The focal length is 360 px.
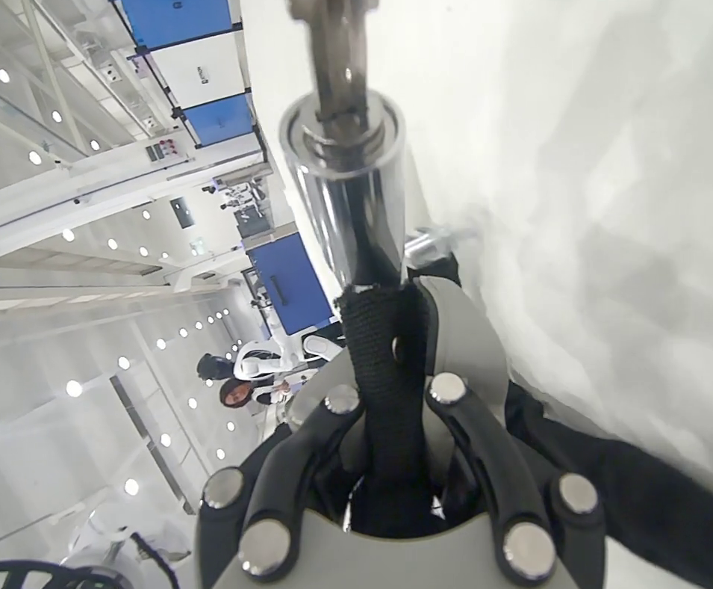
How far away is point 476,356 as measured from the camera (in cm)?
9.3

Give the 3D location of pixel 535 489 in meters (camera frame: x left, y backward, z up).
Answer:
(-0.035, -0.063, -0.037)

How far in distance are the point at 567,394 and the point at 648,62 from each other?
11.6 centimetres

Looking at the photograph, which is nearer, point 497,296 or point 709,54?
point 709,54

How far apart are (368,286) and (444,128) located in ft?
0.309

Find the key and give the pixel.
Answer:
[331,10]

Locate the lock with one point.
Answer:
[344, 173]

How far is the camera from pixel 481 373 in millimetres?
92

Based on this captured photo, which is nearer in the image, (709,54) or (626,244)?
(709,54)

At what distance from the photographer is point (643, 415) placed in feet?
0.338

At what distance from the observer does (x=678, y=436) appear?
93 millimetres

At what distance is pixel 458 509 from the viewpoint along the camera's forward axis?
0.079 m

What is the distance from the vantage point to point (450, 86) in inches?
5.32

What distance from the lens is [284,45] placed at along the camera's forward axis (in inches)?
12.61

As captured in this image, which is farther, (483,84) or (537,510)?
(483,84)

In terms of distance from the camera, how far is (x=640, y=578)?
128mm

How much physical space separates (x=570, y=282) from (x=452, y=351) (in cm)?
5.5

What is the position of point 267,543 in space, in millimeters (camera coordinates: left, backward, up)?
(14, -57, -41)

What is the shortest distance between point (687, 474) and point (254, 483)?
12.7 cm
